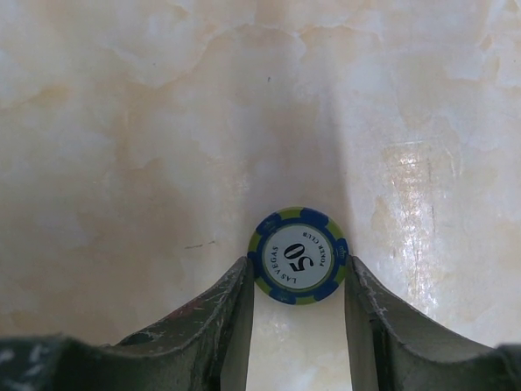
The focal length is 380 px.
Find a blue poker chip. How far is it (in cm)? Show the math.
Position in the image: (297, 250)
Opposite edges: (285, 209), (313, 301)
Size in the image = sqrt((313 - 285)**2 + (301 - 209)**2) = 96 px
Real size ~ 3.7 cm
Depth = focal length * real size / size in the image = 380 * 3.7 / 96 = 14.6 cm
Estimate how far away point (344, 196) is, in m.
0.145
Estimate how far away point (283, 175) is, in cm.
14.4
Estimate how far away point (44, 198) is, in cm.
14.7
